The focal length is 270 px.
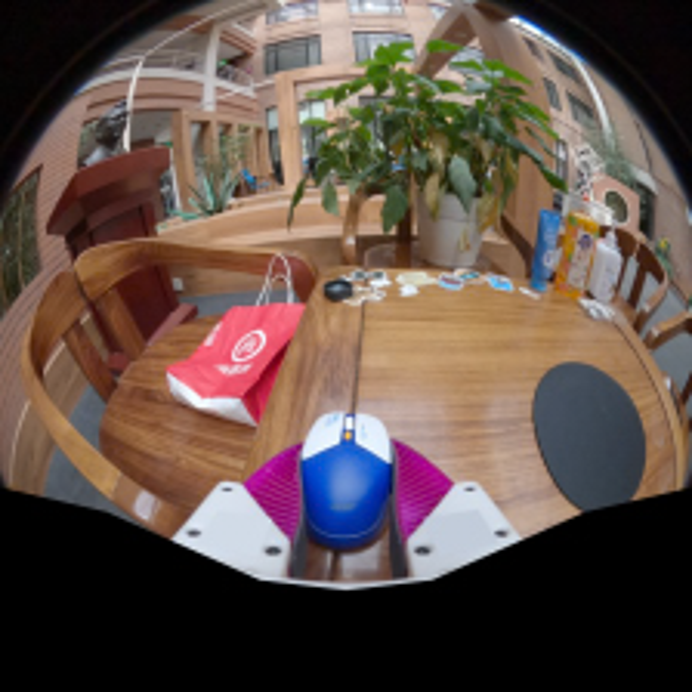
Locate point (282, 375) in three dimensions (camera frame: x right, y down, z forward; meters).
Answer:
(-0.068, 0.032, 0.283)

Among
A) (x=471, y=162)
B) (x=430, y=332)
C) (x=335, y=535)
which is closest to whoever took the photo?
(x=335, y=535)

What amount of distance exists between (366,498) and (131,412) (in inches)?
23.62

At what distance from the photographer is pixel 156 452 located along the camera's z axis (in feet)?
1.207

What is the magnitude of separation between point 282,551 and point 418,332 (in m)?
0.300

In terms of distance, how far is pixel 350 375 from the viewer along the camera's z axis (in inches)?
10.88

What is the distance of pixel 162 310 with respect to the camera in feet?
4.190

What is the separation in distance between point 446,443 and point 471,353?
0.128 metres

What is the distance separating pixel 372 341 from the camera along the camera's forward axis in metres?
0.322

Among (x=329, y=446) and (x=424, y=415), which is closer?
(x=329, y=446)

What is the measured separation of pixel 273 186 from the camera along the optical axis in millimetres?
5163

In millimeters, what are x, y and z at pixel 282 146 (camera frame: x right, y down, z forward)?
(-1019, -3173, 3360)

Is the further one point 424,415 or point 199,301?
point 199,301

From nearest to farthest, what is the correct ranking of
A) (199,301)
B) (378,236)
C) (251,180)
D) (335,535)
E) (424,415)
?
(335,535) < (424,415) < (378,236) < (199,301) < (251,180)

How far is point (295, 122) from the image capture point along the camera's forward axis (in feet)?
10.115

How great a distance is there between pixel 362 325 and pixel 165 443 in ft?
1.343

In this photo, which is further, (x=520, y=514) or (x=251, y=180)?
(x=251, y=180)

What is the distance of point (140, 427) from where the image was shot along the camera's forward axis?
413 mm

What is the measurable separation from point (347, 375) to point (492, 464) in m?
0.167

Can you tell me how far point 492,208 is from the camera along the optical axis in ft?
2.154

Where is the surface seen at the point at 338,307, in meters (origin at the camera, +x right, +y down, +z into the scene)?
(-0.012, -0.054, 0.385)

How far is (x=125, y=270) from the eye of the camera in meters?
0.551

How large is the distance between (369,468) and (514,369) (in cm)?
23.2
